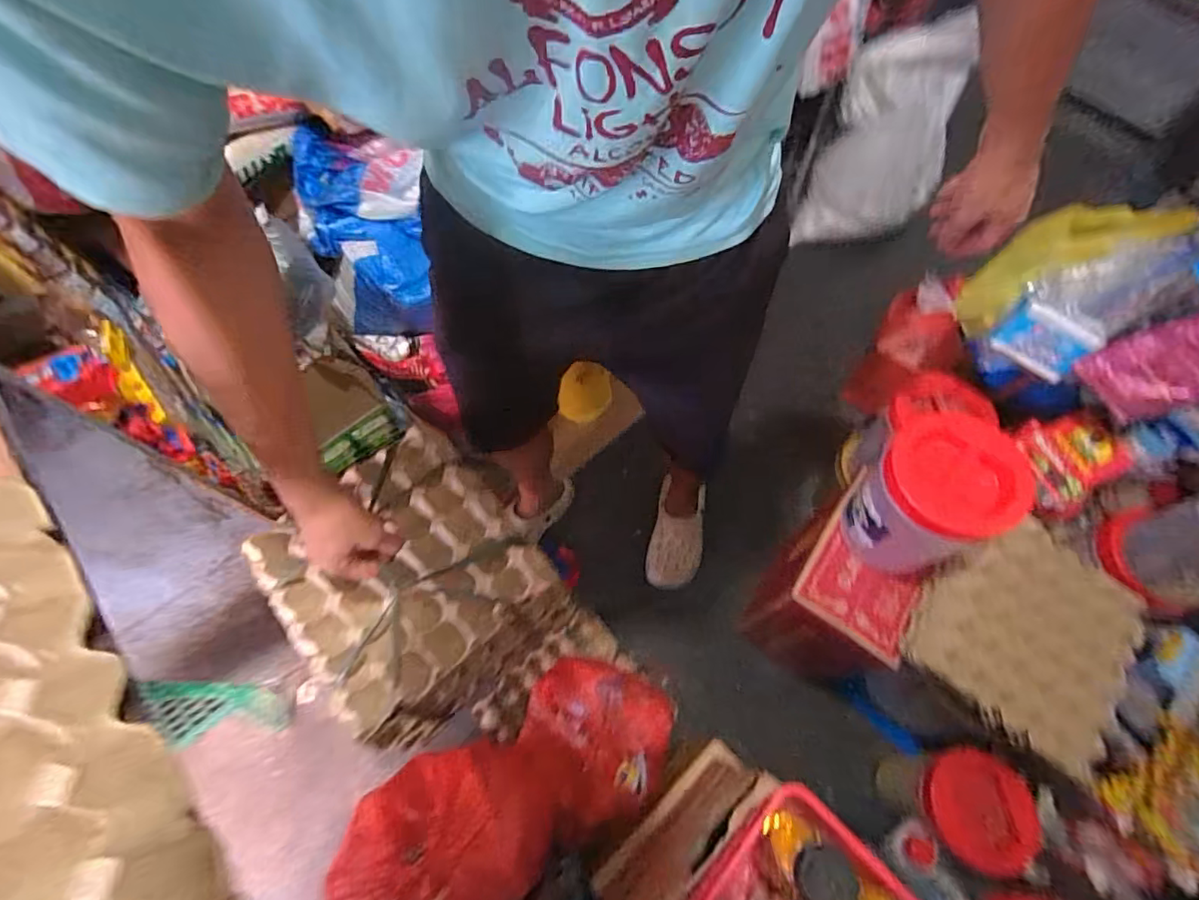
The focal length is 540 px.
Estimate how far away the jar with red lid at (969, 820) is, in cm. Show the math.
Endpoints: (886, 760), (1020, 877)
Actual span: about 29.4 cm
Span in the image = sqrt((1020 - 886)^2 + (877 - 760)^2) = 178 px
Depth = focal length * actual span / span in the image = 540 * 29.4 / 178 = 89.2 cm
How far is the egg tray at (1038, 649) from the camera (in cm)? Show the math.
Endpoints: (930, 583), (1113, 716)
Actual span: about 32.3 cm
Span in the image = sqrt((1113 - 930)^2 + (716 - 583)^2) = 226 px
Depth = focal length * actual span / span in the image = 540 * 32.3 / 226 = 77.2 cm
